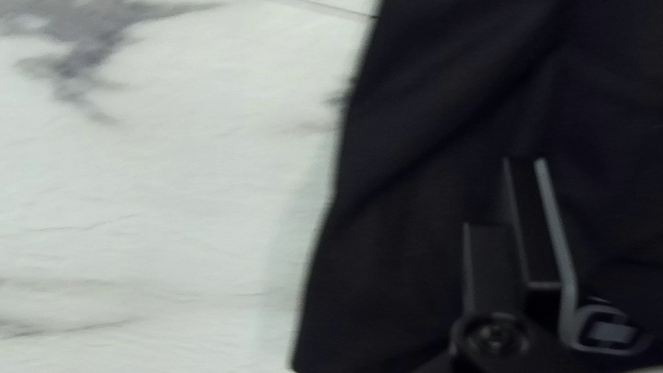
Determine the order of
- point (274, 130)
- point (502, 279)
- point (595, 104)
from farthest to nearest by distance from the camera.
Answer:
point (274, 130) → point (595, 104) → point (502, 279)

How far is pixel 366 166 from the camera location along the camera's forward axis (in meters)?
0.277

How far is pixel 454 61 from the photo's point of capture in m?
0.264

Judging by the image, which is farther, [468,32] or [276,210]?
[276,210]

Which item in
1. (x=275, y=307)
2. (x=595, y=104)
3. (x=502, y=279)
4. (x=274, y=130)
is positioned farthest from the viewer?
(x=275, y=307)

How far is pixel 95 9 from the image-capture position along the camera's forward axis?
0.259m

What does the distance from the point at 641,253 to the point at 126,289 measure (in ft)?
0.602

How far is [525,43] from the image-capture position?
260mm

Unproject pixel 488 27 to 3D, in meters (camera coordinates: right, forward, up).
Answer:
(0.051, 0.261, 0.052)

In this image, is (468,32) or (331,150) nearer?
(468,32)

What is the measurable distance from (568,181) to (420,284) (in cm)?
6.1

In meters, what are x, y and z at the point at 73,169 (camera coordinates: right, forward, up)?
(-0.084, 0.282, 0.006)

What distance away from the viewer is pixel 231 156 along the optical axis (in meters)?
0.284

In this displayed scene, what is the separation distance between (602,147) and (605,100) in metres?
0.015

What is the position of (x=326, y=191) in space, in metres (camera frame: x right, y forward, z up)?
(-0.001, 0.292, -0.002)

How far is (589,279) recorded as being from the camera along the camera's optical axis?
10.90 inches

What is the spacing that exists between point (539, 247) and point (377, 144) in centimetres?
16.5

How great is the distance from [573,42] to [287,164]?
0.106 metres

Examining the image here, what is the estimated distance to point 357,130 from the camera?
0.277 meters

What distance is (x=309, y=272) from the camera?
0.936 feet

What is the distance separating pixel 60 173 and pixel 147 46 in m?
0.054

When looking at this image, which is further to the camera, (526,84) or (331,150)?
(331,150)

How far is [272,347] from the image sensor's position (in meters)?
0.322
